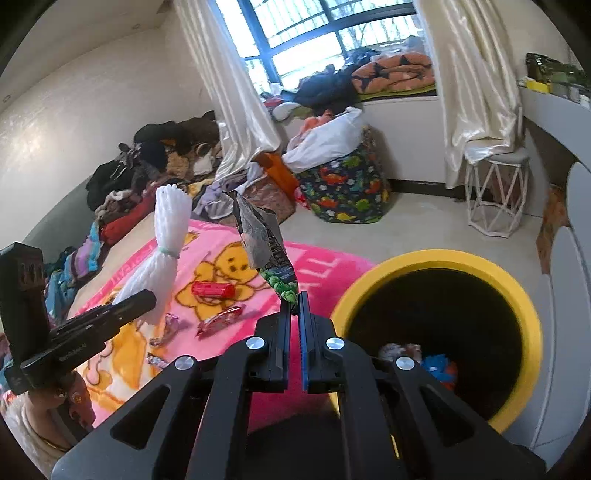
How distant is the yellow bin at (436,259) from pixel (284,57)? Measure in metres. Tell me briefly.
Around 2.602 m.
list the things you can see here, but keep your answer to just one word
clutter
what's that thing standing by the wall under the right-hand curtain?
it's a small stool with a white wire frame and a greyish seat.
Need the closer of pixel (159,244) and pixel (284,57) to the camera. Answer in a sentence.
Pixel (159,244) is closer to the camera.
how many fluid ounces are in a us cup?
8 fluid ounces
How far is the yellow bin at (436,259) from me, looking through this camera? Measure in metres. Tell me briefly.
0.272 m, roughly.
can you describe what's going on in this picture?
it's a cluttered room with a big heap of clothes against the wall and more fabric piled on the windowsill. a bright pink blanket with a cartoon print is spread out in the middle, with a few small wrappers on it. in front, a black gripper is holding a patterned wrapper next to an open round bin.
